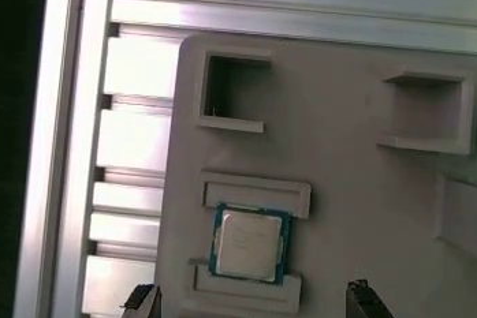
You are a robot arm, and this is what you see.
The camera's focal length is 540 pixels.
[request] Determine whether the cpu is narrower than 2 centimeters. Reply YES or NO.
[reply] NO.
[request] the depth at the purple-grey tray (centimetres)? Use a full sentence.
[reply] Seen from the camera, the purple-grey tray lies at a depth of 28 centimeters.
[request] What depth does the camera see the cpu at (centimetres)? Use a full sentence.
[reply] The range from the camera to the cpu is 27 centimeters.
